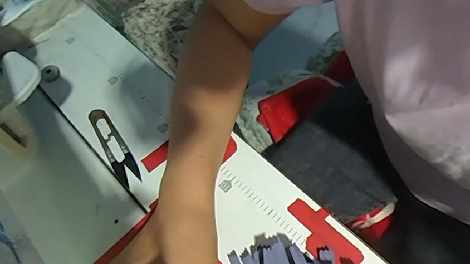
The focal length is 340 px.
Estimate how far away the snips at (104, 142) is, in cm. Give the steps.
Edges: (90, 111), (129, 188)
Physical span ~ 9.2 cm
Apparent span = sqrt((129 - 90)**2 + (188 - 111)**2) = 86 px
Distance = focal length * physical span / apparent span = 340 * 9.2 / 86 = 36.4 cm
